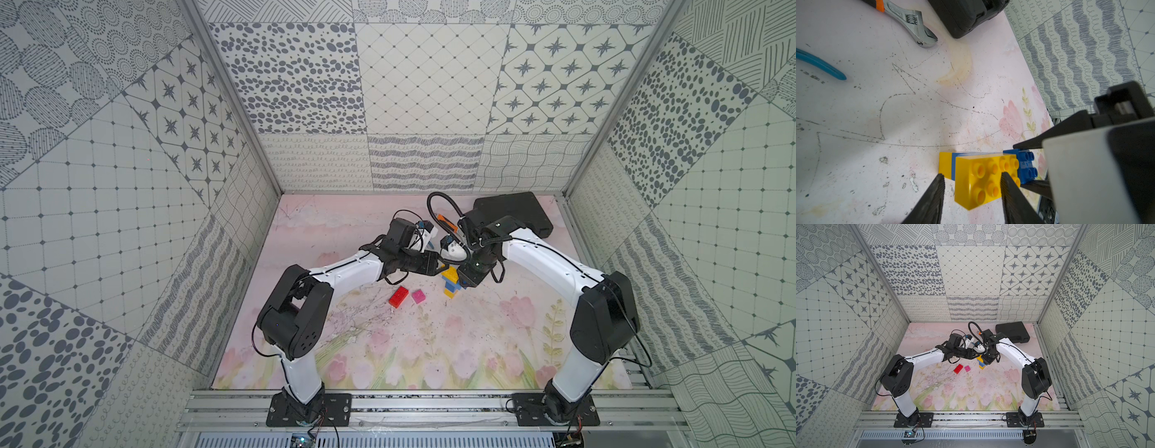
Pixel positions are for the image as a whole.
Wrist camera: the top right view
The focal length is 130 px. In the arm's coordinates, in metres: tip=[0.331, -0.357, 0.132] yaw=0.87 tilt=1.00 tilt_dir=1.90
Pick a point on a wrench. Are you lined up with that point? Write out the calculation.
Wrench: at (912, 21)
Spot straight below the gripper: (973, 180)
Offset right in the image ≈ -0.051 m
Offset up in the image ≈ 0.209 m
Image right, in the arm's axes = (cos(yaw), sin(yaw)) = (cos(0.87), sin(0.87)) = (0.645, 0.764)
Image up, in the arm's axes = (-sin(yaw), cos(yaw)) = (-0.764, 0.645)
Move = offset right × image right + offset up × image up = -0.051 × (0.645, 0.764) + 0.209 × (-0.764, 0.645) = (-0.193, 0.096) m
Goal = tip + move = (0.331, -0.357) + (-0.193, 0.096) = (0.138, -0.261) m
Distance to move = √((-0.193)² + 0.096²) = 0.216 m
Lined up (within 0.02 m)? 0.216 ≥ 0.02, so no
